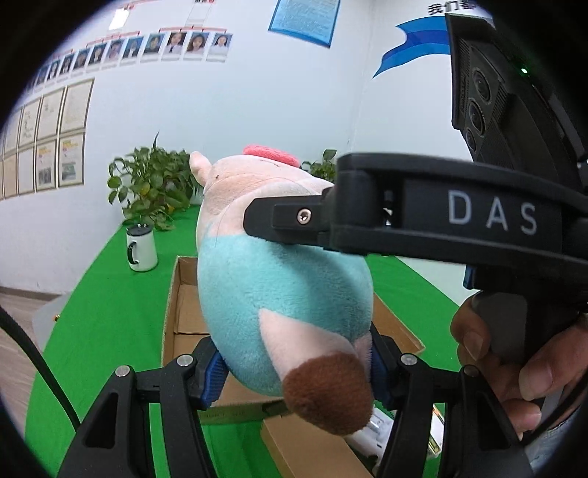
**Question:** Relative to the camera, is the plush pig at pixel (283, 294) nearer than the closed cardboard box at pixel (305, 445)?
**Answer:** Yes.

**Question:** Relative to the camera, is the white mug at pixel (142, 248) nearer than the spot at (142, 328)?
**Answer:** No.

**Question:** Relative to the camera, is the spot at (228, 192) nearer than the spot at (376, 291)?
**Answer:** Yes.

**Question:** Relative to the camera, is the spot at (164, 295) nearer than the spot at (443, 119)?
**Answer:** Yes.

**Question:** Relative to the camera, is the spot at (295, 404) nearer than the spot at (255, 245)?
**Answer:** Yes.

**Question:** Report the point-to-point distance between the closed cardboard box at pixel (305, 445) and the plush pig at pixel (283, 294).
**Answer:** 24.9 centimeters.

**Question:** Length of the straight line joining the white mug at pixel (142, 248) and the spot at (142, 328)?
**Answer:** 23.4 centimeters.

